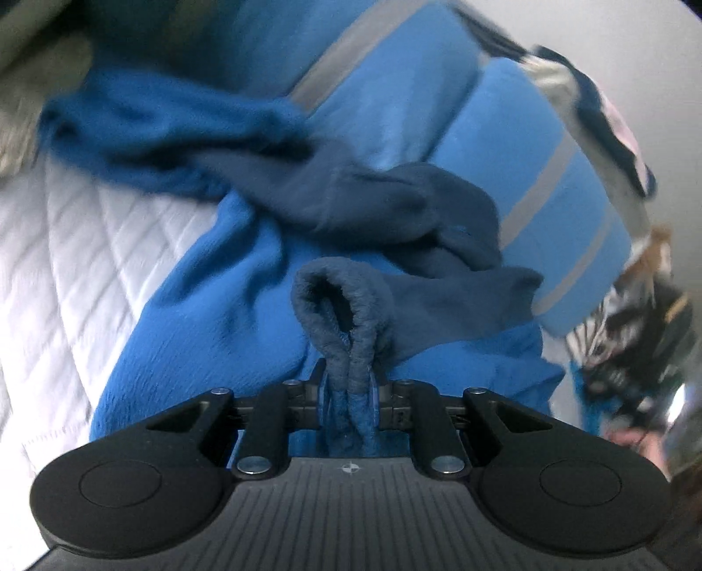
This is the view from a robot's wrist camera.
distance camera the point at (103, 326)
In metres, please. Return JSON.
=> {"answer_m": 0.136}
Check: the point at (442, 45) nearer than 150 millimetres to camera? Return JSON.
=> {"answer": false}
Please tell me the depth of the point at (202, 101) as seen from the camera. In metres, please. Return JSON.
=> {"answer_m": 0.184}
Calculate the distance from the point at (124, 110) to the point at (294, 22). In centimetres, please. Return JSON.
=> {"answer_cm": 24.2}
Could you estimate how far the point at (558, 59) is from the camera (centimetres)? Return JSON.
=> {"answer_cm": 47.8}
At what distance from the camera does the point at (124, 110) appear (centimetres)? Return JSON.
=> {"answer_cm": 16.3}
